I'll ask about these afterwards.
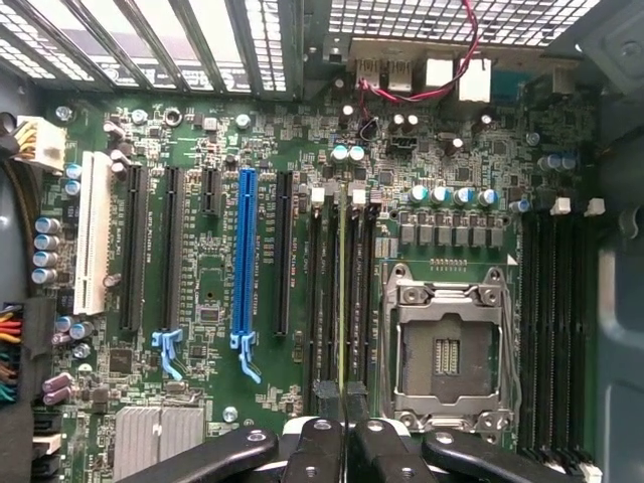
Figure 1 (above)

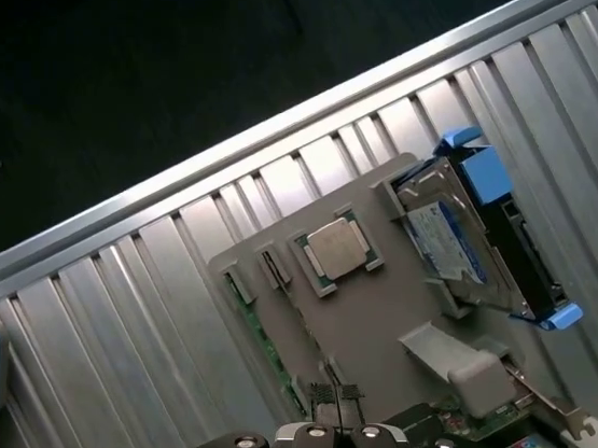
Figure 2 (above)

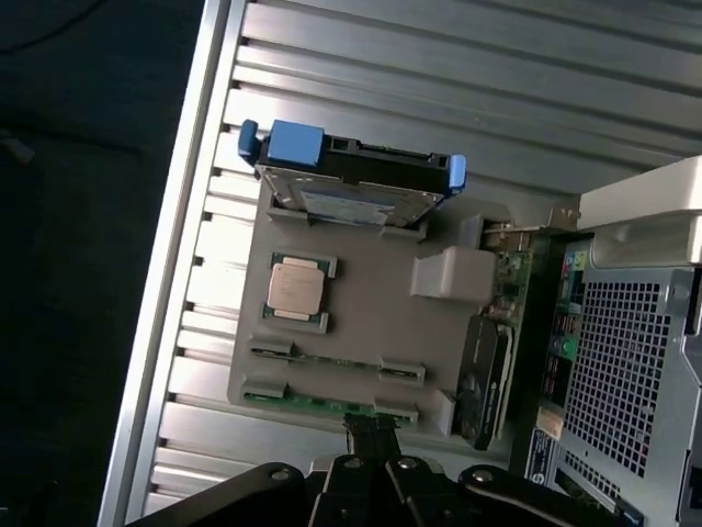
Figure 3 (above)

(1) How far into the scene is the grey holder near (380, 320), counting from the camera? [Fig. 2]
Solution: 36.5 cm.
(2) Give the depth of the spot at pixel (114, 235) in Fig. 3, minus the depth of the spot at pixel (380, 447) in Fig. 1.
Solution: 112.3 cm.
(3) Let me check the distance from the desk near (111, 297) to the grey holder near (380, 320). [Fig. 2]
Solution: 23.9 cm.
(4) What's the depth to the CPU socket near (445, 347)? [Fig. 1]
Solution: 22.7 cm.
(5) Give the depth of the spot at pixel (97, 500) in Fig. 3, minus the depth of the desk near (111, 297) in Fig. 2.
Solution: 79.6 cm.
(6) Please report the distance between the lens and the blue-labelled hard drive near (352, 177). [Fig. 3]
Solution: 22.5 cm.
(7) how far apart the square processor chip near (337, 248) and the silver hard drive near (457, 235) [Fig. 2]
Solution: 11.7 cm.
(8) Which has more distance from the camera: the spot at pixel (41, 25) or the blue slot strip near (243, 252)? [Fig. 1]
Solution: The blue slot strip near (243, 252).
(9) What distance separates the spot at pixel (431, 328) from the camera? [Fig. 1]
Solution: 22.6 cm.
